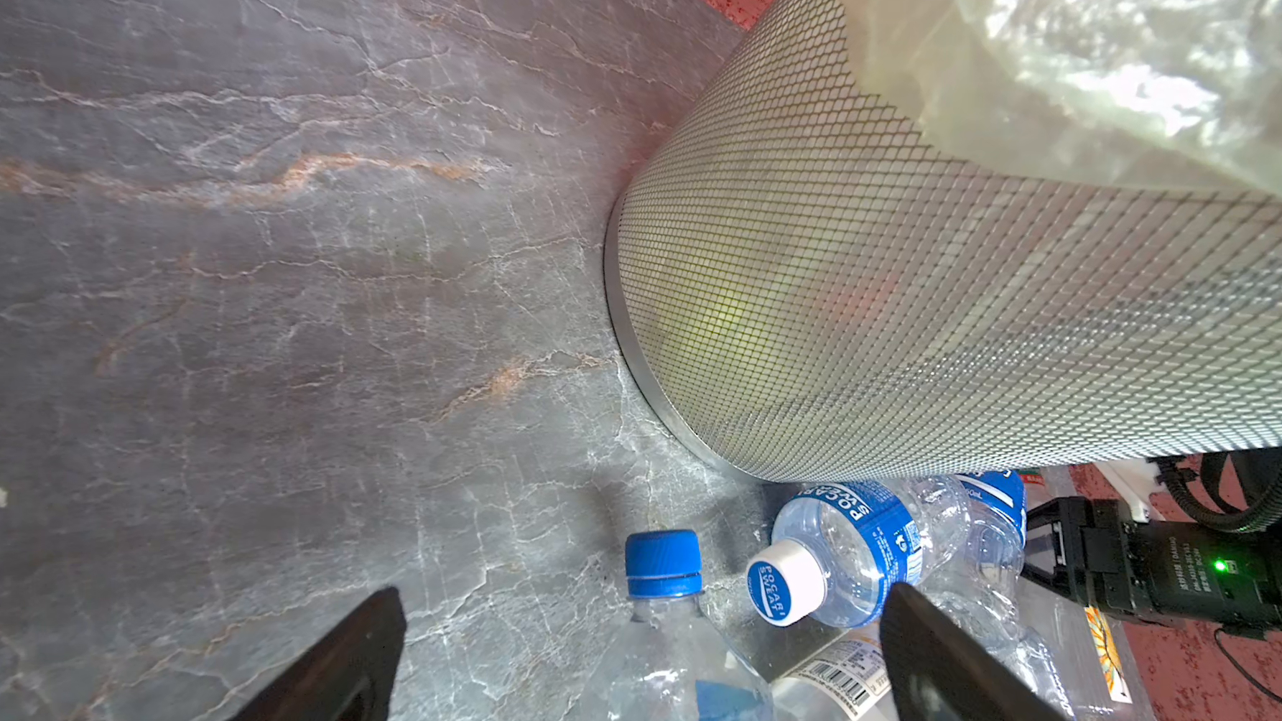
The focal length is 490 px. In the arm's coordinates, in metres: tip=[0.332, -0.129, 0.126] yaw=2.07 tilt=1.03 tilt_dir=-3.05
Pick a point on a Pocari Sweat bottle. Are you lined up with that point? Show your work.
Pocari Sweat bottle: at (860, 538)
Spot straight below the gripper: (460, 601)
Gap right in the image ~ 0.168 m
Gap up in the image ~ 0.024 m
Image right, in the arm's axes = (cos(yaw), sin(yaw)) = (cos(2.07), sin(2.07)) = (-0.479, 0.878)
Image up, in the arm's axes = (-sin(yaw), cos(yaw)) = (-0.878, -0.479)
Move = gap right * image right + gap up * image up = 0.168 * (-0.479, 0.878) + 0.024 * (-0.878, -0.479) = (-0.102, 0.136) m
New position = tip + move = (0.332, -0.129) + (-0.102, 0.136) = (0.230, 0.007) m
Distance to move = sqrt((-0.102)**2 + 0.136**2) = 0.170 m
Lined up (within 0.02 m)? 0.170 >= 0.02, so no
